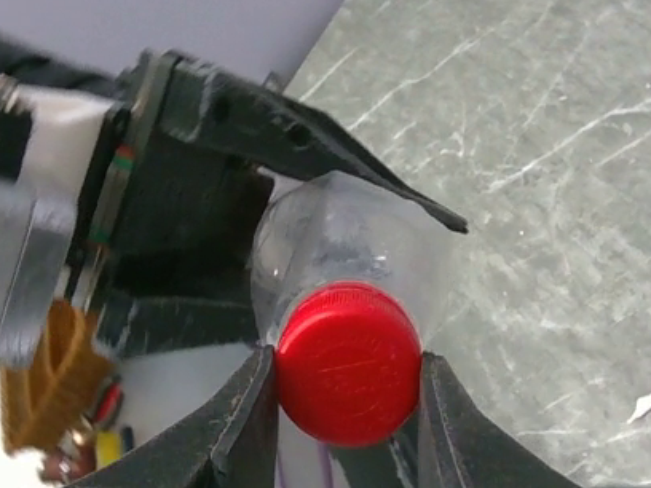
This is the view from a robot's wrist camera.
1. Distance of point x=189, y=173 relative to point x=412, y=206? Give it in millimetres.
76 millimetres.
2. How much is the distance from point x=520, y=69 to point x=383, y=267? Give it in millimetres.
352 millimetres.
3. From the camera, how far is point x=412, y=206? Give it in millimetres.
243 millimetres.
4. How distant is point x=136, y=40 from point x=230, y=137? Give it in millimetres.
556 millimetres.
5. Give the depth of point x=292, y=158 relative to the camera. Give it in millimetres.
226 millimetres.
6. Depth of point x=136, y=40 from the viewer? Give it in millimetres.
712 millimetres.
7. Give the depth of point x=189, y=173 relative to the camera. Give it in millimetres.
221 millimetres.
